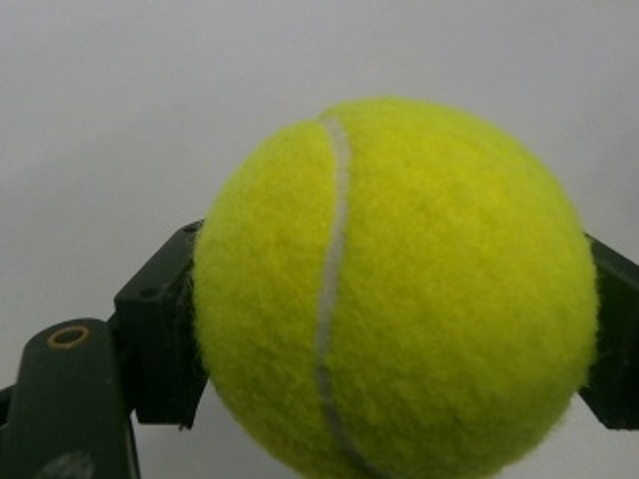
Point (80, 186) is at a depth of 6.5 inches.
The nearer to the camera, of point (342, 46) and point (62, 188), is point (62, 188).
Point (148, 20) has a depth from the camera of 7.7 inches.
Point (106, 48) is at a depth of 7.3 inches.
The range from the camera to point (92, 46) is 7.2 inches.
